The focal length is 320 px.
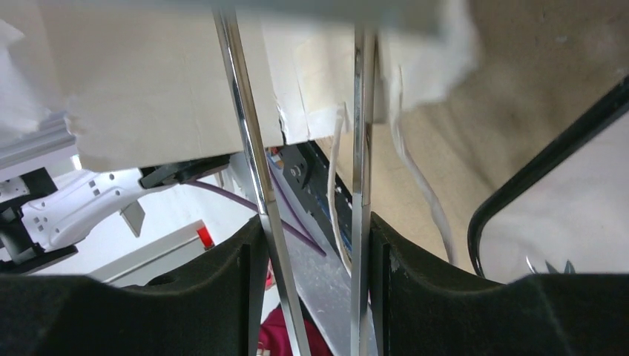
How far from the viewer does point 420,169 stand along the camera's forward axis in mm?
200

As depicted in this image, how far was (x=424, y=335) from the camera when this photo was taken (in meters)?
0.063

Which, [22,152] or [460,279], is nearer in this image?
[460,279]

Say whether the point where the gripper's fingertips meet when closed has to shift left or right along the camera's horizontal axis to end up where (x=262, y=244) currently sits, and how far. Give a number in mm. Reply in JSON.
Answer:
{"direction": "left", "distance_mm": 20}

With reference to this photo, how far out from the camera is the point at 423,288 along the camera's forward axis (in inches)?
2.50

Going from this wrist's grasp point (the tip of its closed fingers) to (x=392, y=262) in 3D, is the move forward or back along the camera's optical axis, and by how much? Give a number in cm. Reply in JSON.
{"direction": "back", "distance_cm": 6.0}

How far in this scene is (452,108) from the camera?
0.517 ft

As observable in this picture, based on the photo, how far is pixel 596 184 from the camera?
0.369 feet

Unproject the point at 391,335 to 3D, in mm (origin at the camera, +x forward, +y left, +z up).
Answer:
(90, -20, -43)

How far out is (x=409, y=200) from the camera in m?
0.227

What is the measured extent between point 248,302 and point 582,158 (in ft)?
0.409

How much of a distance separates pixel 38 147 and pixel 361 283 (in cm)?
70.8

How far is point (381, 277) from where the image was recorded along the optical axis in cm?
10.3

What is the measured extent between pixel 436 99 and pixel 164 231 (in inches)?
112.04

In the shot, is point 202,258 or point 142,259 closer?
point 202,258

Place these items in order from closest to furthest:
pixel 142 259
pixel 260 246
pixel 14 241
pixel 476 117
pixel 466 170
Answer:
1. pixel 260 246
2. pixel 476 117
3. pixel 466 170
4. pixel 14 241
5. pixel 142 259

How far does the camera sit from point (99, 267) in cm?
239.8

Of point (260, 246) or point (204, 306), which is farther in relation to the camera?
point (260, 246)

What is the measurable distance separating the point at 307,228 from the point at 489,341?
41.7cm

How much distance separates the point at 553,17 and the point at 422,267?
94 millimetres

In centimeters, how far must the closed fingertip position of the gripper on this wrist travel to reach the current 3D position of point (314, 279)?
41.0

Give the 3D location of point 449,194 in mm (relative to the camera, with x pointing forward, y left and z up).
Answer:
(188, -76, -7)

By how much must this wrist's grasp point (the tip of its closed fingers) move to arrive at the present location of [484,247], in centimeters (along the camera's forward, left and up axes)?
(2.2, -9.0, -1.9)

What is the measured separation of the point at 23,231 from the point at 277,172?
31.6cm

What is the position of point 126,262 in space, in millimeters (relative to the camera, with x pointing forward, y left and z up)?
(2491, 1524, -627)

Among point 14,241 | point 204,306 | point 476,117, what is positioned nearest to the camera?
point 204,306

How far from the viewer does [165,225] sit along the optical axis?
2633 millimetres
